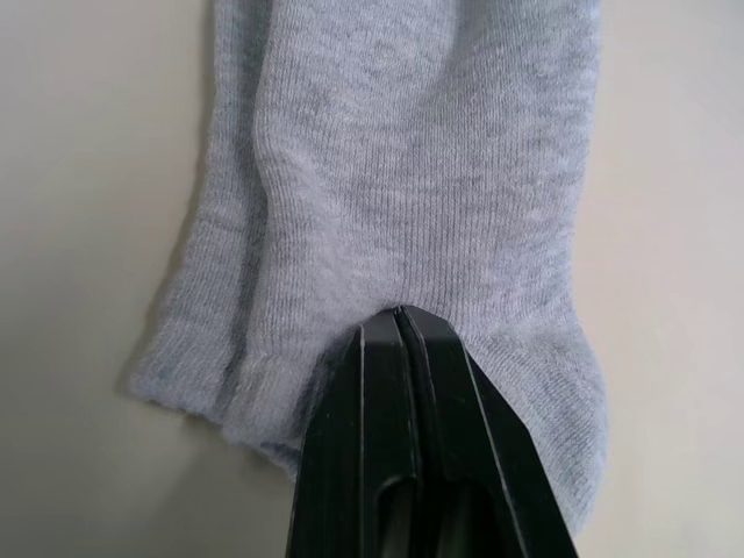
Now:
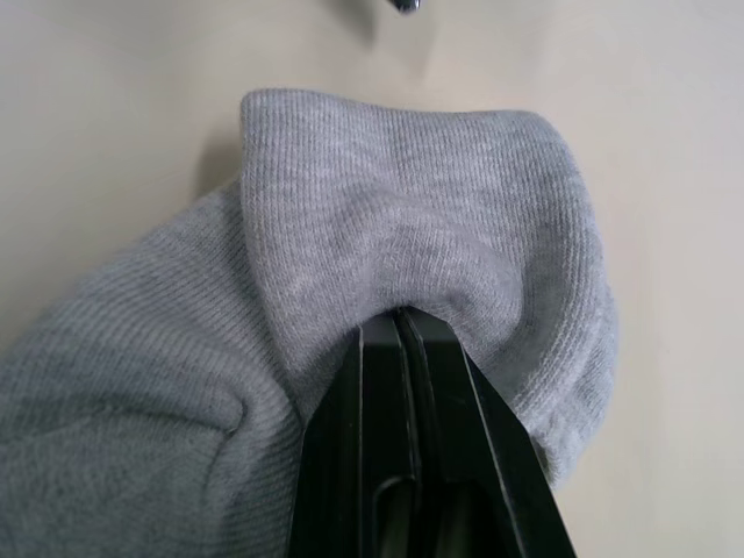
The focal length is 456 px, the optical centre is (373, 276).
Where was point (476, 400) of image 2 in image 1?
on the gripper
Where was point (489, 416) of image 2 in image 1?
on the gripper
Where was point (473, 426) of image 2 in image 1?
on the gripper
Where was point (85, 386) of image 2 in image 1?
out of view
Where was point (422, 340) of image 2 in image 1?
on the gripper
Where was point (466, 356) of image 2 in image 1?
on the gripper
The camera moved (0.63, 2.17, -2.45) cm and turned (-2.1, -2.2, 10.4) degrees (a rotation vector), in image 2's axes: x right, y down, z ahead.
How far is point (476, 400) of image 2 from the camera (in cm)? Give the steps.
In image 1: it moves with the camera, so can't triangulate
Depth by eye ≈ 6.5 cm
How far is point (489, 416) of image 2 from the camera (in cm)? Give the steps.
In image 1: it moves with the camera, so can't triangulate
Depth by eye ≈ 6.4 cm
